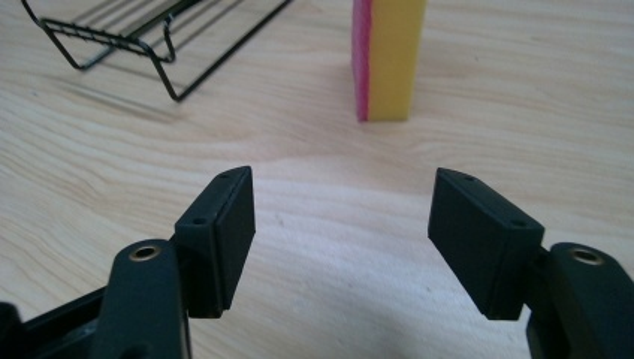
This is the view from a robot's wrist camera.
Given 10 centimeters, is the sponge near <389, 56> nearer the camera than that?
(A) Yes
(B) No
(B)
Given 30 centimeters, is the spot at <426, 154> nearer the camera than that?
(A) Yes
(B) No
(A)
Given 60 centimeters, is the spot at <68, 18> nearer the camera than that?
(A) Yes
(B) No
(A)
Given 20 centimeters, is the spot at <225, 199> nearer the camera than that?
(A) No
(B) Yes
(B)
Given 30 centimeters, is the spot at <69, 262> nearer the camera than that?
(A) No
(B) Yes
(B)
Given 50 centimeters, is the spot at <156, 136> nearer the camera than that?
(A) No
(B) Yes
(B)
